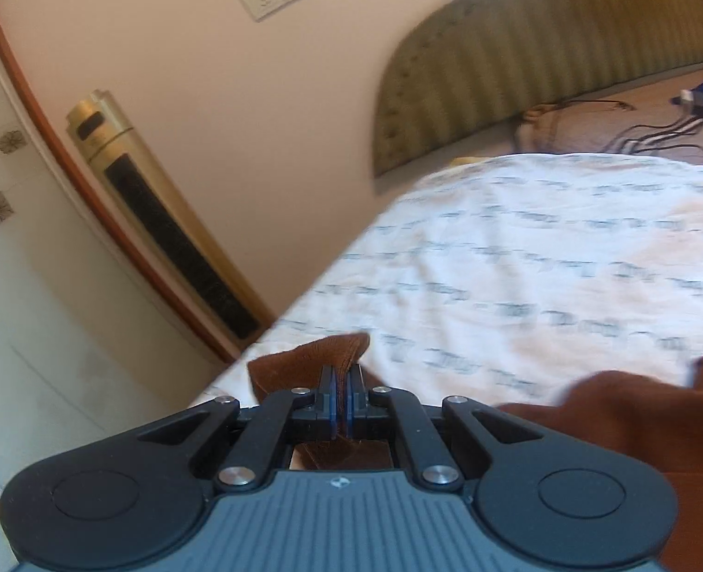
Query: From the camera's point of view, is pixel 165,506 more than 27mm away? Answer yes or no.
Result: Yes
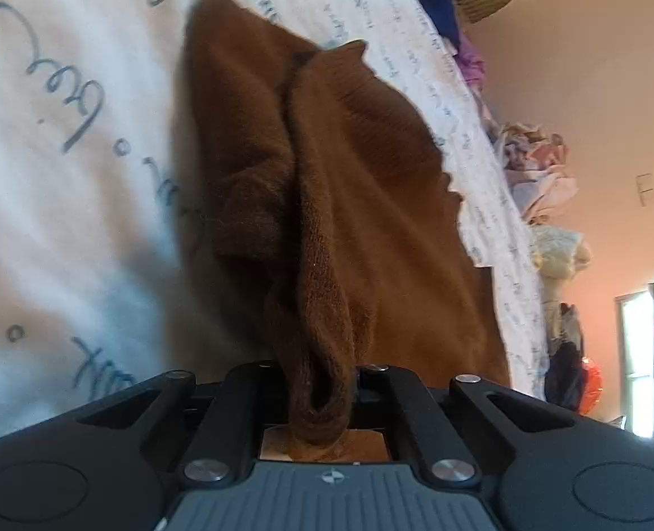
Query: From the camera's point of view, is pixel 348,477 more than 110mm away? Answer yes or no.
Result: No
